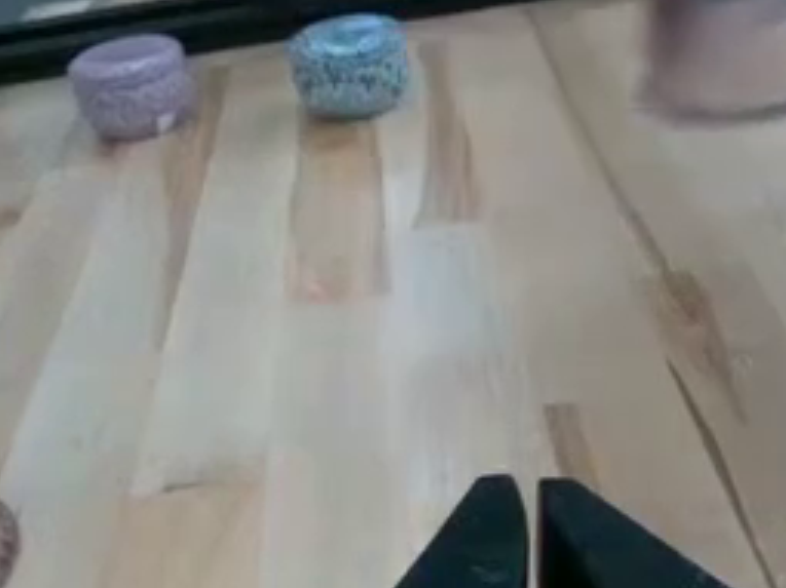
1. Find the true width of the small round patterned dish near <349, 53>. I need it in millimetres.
Somewhere near 58 mm.
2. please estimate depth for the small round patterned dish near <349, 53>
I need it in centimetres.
Around 50.4 cm.
